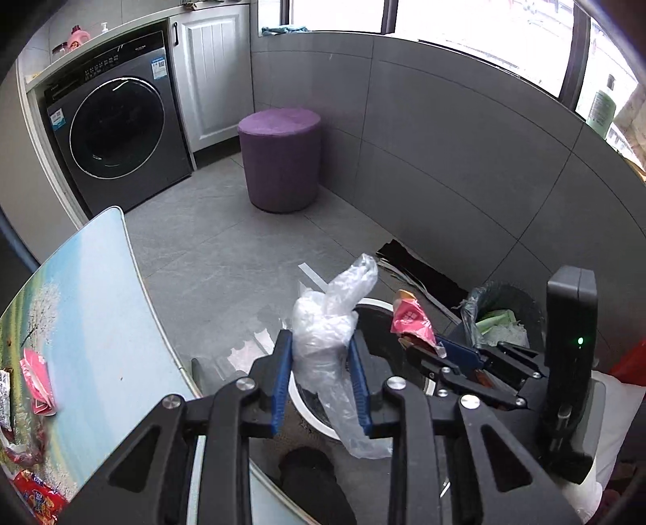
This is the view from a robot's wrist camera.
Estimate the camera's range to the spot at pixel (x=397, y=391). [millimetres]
74
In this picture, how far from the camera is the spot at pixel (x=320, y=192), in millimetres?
1047
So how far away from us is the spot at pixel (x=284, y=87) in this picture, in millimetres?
863
